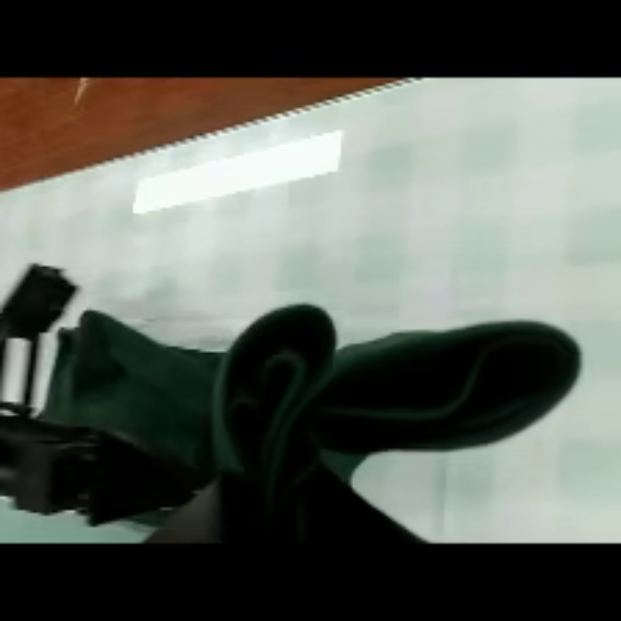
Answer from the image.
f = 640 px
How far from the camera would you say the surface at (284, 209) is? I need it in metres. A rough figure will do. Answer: 0.57m or so.
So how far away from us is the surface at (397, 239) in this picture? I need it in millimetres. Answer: The surface at (397, 239) sits about 493mm away.
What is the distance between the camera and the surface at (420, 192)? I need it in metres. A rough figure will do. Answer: Its depth is about 0.49m.
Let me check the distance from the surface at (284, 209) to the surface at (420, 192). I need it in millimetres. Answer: Looks like 127mm.
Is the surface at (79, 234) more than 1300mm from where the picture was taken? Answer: No
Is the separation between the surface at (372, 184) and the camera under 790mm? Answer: Yes
